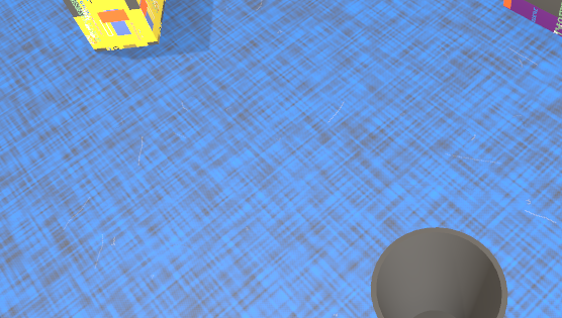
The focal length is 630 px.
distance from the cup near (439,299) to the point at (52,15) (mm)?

Roughly 491mm in a straight line.

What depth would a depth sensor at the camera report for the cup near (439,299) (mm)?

405mm.

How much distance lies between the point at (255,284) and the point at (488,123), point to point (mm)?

Somewhere around 222mm.

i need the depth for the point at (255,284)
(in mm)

The camera is 459mm from the point at (255,284).

